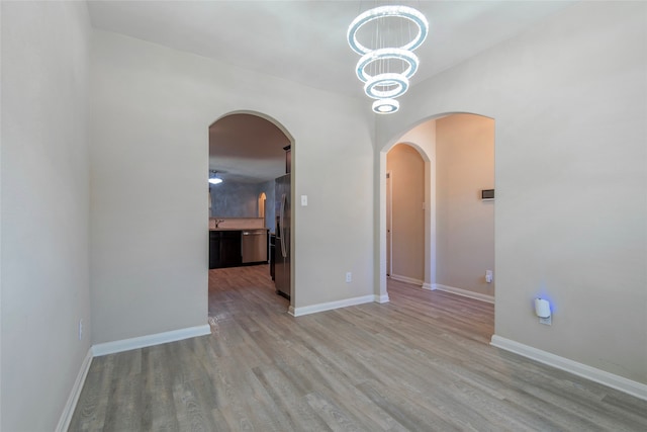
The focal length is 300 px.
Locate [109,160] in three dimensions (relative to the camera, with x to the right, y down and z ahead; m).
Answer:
(-1.90, -0.49, 2.63)

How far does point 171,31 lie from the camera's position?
2.64 metres

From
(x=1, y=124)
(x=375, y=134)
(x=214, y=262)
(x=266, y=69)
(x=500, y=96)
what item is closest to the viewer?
(x=1, y=124)

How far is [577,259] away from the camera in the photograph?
230cm

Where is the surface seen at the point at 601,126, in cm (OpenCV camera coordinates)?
(205, -66, 219)

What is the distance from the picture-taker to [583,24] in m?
2.27

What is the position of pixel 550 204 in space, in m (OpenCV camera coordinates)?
(1.88, -0.09, 2.45)

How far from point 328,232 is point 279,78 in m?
1.97

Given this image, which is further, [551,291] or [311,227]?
[311,227]

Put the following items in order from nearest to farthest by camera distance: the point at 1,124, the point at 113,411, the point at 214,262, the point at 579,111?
1. the point at 1,124
2. the point at 113,411
3. the point at 579,111
4. the point at 214,262

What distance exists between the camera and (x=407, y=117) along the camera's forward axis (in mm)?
3768

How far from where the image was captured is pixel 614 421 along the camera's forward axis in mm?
1740

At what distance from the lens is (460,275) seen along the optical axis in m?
4.59

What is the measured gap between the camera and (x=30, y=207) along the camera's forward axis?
4.16ft

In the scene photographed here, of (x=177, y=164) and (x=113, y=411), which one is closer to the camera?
(x=113, y=411)

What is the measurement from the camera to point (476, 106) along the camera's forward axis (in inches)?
118

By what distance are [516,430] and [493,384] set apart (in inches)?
18.5

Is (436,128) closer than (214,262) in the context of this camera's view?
Yes

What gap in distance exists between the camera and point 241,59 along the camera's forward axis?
3.11 metres

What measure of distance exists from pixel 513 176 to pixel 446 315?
6.02 feet

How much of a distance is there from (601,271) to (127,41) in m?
4.38

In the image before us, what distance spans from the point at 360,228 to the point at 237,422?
9.26ft

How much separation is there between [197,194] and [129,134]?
79 cm
